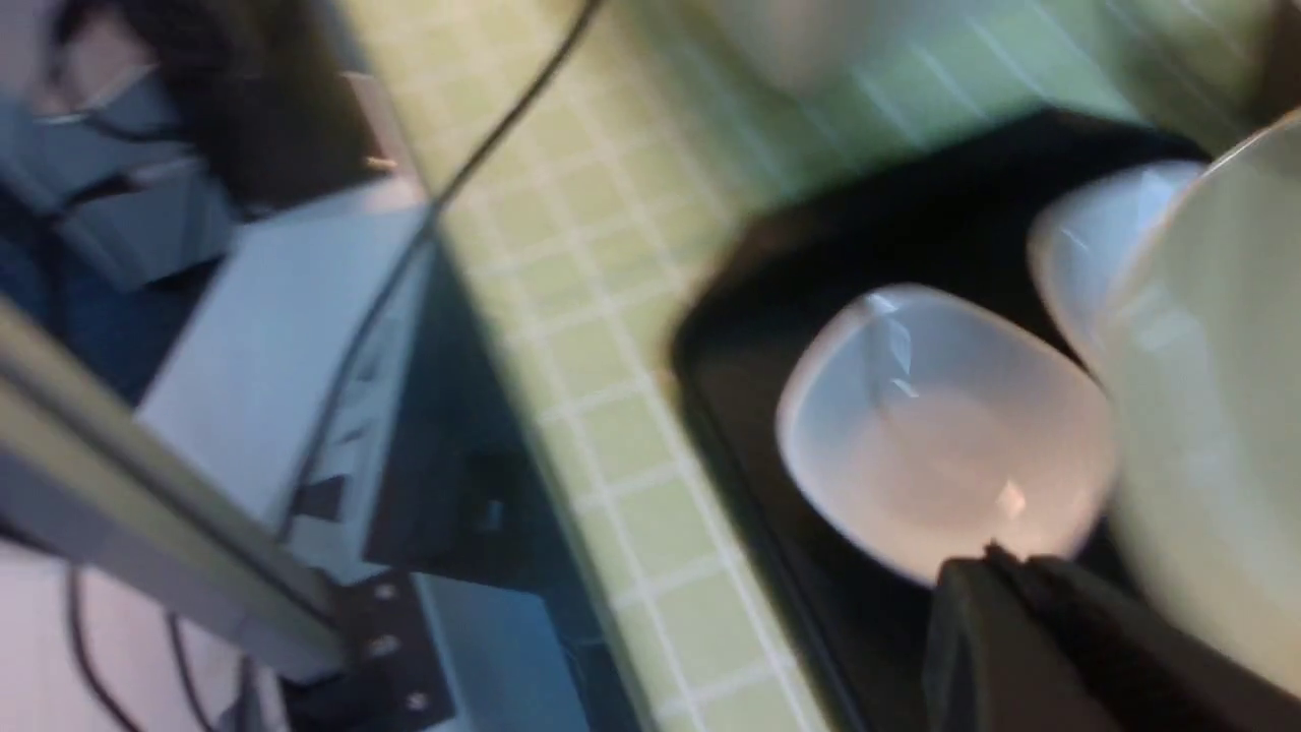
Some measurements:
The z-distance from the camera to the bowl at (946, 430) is 16.1 inches.
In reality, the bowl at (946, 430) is 5.6 inches wide.
